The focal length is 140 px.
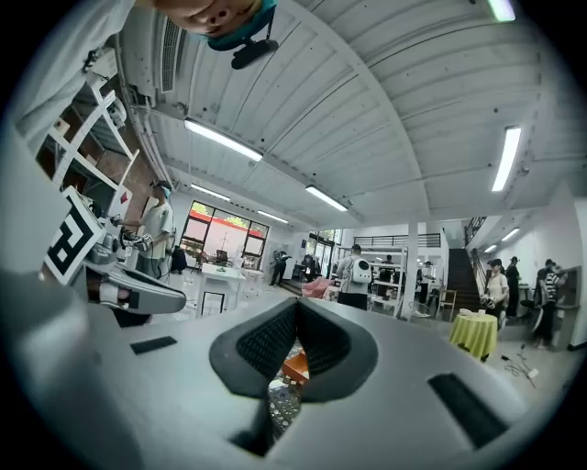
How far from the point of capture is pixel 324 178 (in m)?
2.672

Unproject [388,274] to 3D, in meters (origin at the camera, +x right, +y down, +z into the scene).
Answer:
(2.145, 1.069, 2.848)

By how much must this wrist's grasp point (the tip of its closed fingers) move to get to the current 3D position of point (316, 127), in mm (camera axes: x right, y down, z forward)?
(256, -1416, 1478)

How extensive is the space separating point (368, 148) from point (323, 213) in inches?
108.85

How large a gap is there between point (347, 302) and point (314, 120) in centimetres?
270.9

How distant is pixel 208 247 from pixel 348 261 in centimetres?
487.8

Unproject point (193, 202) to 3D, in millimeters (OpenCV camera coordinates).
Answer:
(-3987, -1014, 4426)

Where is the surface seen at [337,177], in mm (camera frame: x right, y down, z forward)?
(777, -1008, 2542)

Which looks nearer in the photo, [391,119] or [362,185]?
[391,119]

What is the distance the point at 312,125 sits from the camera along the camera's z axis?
157.2 cm

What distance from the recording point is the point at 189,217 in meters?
4.346

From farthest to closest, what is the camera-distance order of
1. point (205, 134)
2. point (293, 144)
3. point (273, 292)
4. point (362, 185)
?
point (273, 292)
point (362, 185)
point (293, 144)
point (205, 134)

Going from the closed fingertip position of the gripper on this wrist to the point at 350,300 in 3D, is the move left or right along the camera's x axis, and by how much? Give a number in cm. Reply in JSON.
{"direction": "right", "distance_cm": 85.8}

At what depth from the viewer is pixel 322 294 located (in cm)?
325.7

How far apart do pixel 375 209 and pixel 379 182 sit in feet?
4.009

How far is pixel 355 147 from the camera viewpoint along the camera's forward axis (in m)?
1.754

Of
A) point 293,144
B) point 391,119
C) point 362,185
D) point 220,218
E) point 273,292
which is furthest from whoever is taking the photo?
point 220,218

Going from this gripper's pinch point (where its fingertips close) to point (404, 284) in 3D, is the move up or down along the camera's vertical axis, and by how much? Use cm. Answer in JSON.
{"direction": "down", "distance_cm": 117.6}

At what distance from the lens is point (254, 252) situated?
17.395 ft

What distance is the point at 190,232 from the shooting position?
435.9cm

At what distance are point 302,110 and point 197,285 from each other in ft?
13.532

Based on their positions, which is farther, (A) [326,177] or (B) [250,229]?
(B) [250,229]

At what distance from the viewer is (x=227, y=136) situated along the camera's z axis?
1.507 meters

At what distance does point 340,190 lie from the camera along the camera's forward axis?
294.8 centimetres

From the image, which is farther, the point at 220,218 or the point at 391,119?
the point at 220,218

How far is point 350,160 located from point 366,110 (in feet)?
2.885

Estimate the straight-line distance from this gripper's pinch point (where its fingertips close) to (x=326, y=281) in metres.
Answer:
3.933
